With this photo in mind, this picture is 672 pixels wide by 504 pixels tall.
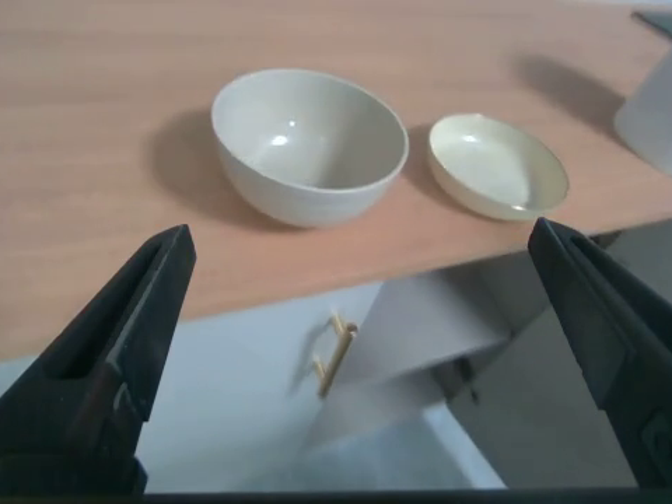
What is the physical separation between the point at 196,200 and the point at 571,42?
749 millimetres

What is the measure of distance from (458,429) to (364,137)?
0.915 m

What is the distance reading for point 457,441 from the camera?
1071mm

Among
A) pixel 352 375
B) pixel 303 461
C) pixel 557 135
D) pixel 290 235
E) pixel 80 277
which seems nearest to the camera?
pixel 80 277

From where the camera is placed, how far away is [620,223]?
0.429 metres

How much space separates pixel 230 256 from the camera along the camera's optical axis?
29.1 centimetres

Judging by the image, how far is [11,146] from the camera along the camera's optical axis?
31.5cm

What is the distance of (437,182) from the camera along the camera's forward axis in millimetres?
395

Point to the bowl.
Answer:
(310, 147)

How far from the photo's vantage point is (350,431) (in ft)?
2.836

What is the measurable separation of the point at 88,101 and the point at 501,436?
2.693 ft

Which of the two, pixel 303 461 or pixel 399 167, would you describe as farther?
pixel 303 461

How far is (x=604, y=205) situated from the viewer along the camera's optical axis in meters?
0.437

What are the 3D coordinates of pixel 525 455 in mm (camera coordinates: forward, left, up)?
(790, -331, -356)

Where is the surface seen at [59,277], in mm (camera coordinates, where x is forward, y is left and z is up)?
(253, 156, -15)

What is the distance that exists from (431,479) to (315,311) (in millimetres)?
816

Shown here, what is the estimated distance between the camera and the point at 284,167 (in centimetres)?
36.3

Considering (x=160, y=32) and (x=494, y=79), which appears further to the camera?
(x=494, y=79)
